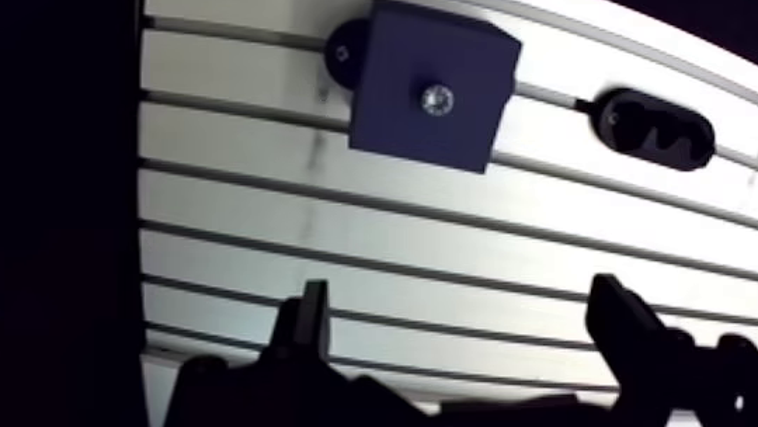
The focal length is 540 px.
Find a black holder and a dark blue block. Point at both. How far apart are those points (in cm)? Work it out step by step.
Black holder: at (656, 128), depth ~ 30.8 cm
Dark blue block: at (406, 45), depth ~ 24.9 cm
Offset in the image plane ~ 17.0 cm
Depth offset = 30.8 - 24.9 = 5.9 cm
Straight-line distance = sqrt(offset in the image plane**2 + depth offset**2) = sqrt(17.0**2 + 5.9**2) = 18.0 cm
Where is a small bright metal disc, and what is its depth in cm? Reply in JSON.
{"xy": [437, 99], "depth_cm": 25.8}
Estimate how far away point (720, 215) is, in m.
0.379
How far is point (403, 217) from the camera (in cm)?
37.6
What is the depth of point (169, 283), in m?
0.410
